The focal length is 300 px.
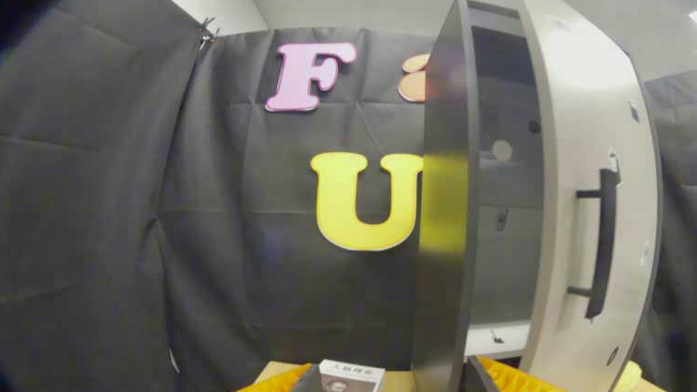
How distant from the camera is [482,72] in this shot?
0.692 meters

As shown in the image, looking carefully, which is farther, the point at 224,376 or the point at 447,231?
the point at 224,376

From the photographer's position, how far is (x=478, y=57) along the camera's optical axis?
58.5 cm

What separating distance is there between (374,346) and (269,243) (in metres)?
0.532

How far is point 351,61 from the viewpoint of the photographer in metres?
1.076

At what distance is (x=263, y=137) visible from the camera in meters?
1.017

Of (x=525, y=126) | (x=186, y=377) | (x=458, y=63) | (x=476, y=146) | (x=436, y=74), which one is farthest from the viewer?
(x=186, y=377)

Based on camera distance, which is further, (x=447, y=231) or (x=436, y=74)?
(x=436, y=74)

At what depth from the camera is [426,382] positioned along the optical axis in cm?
49.7

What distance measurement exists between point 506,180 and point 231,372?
1.204 metres

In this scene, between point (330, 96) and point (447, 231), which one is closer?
point (447, 231)

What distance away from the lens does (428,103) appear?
2.294ft

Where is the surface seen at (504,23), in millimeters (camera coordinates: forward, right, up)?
(422, 280, 395)

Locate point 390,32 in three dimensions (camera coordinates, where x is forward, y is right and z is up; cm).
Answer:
(110.6, 15.3, 82.2)

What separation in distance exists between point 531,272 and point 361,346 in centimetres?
61.7

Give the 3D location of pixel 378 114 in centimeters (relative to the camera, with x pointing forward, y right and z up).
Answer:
(102.4, 10.2, 33.4)

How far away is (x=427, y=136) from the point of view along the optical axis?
27.32 inches

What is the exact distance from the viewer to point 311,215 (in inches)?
37.59

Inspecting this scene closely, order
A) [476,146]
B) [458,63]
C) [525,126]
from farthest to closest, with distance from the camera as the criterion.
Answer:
[525,126] > [458,63] > [476,146]

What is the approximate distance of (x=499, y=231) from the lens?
2.272 feet

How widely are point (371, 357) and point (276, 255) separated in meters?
0.513

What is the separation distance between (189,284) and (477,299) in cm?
93.9

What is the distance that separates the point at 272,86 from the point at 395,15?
6.817 feet
